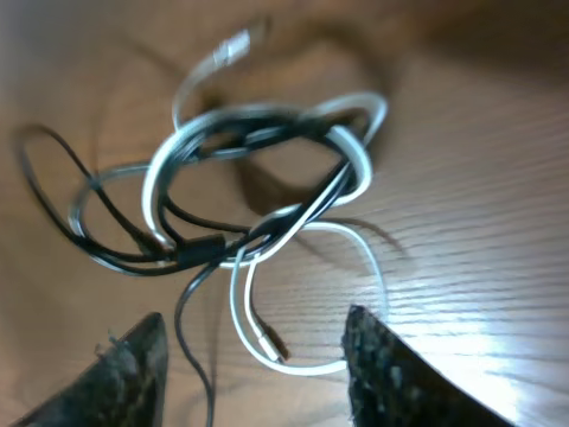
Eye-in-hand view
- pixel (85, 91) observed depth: 11 in.
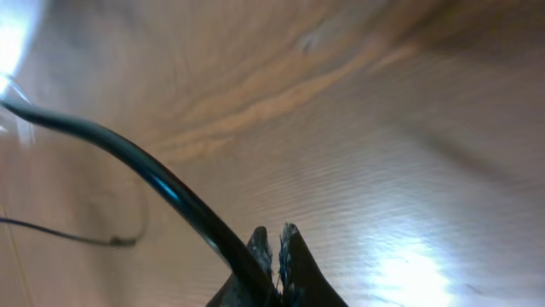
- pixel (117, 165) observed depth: 16 in.
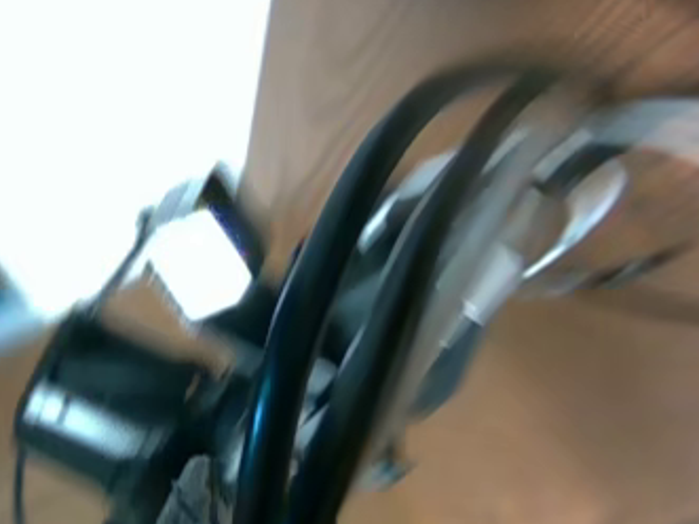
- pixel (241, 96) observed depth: 31 in.
